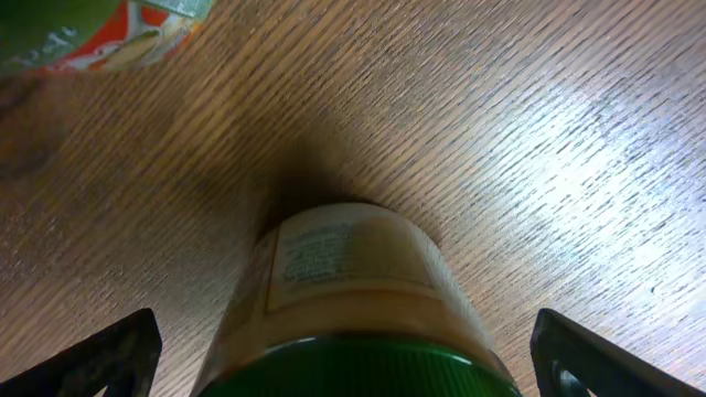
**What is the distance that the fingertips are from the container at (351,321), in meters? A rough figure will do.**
approx. 0.04 m

